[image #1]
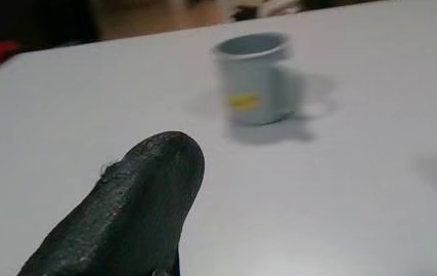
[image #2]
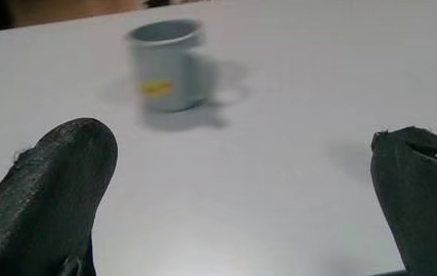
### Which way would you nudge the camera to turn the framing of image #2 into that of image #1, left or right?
Left.

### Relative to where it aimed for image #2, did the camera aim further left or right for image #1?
Left.

